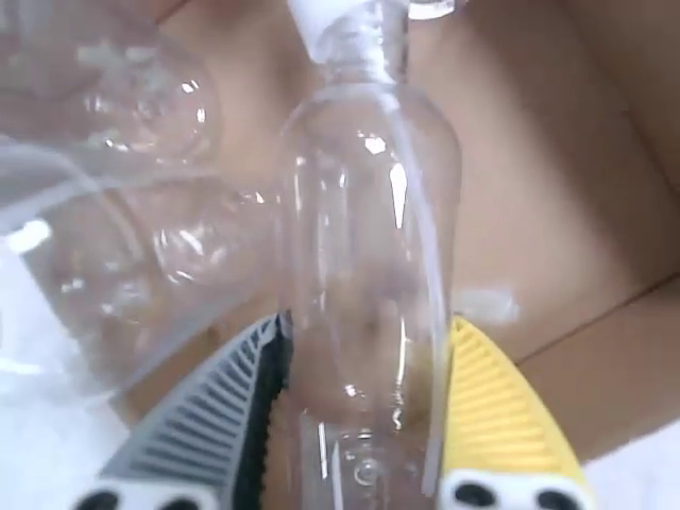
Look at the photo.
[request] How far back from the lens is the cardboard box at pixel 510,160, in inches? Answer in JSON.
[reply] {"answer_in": 5.1}
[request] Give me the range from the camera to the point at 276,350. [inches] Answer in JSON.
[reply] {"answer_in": 4.5}
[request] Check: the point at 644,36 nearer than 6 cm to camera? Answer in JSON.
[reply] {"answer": false}
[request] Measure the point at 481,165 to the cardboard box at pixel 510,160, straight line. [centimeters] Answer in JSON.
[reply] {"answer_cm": 0.8}
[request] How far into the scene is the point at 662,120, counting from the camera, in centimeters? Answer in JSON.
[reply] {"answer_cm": 11.8}
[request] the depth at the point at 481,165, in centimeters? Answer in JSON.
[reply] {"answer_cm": 13.0}
